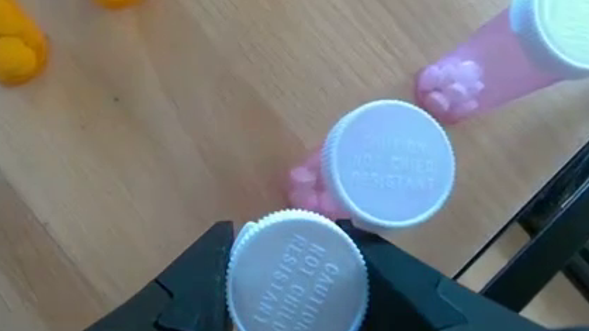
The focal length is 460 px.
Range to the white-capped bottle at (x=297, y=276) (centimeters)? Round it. It's 8 centimeters away.
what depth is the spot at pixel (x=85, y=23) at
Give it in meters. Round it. 0.14 meters, roughly.
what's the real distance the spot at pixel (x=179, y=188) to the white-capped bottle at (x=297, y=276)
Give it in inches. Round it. Looks like 3 inches.
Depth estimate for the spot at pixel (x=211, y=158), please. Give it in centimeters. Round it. About 15 centimeters.
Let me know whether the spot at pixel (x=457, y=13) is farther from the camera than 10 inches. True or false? False.
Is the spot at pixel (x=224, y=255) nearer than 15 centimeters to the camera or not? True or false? True.
